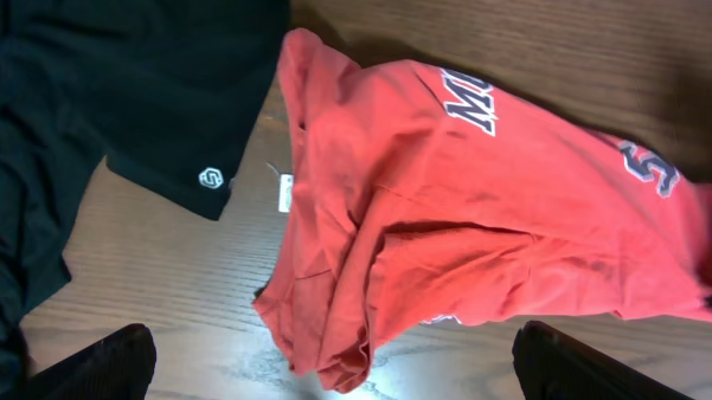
<question>my fingertips and the red cloth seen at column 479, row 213: how far apart in inches? Round it.</question>
<answer>10</answer>
<question>What would it take, sideways and vertically, for the arm to point at the T-shirt seen at column 123, row 76 in inches? Round it.</question>
<answer>7 left, 1 up</answer>
<question>Please estimate how far the small white logo seen at column 210, row 176 lies ahead of the gripper tips along its pointing axis. Use inches. Round it.</question>
<answer>9</answer>
<question>Question for the scene: gripper goes 5 inches ahead in its facing direction — is the T-shirt seen at column 123, row 76 still beyond it?</question>
<answer>yes</answer>
<question>Is the gripper's aim off the small white logo seen at column 210, row 176 by no more than 2 inches?</question>
<answer>no</answer>
